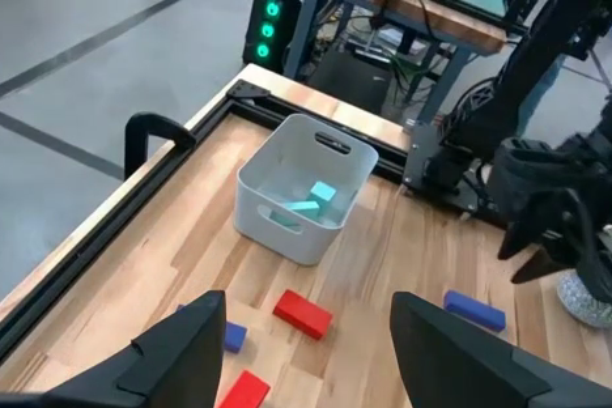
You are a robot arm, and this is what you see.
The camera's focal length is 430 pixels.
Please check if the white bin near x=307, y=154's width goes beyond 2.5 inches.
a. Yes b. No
a
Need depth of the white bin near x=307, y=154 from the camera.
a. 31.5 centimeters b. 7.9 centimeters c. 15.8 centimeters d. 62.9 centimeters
d
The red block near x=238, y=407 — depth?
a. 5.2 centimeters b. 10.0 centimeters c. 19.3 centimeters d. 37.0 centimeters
d
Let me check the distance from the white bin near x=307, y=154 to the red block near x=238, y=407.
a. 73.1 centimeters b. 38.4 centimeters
b
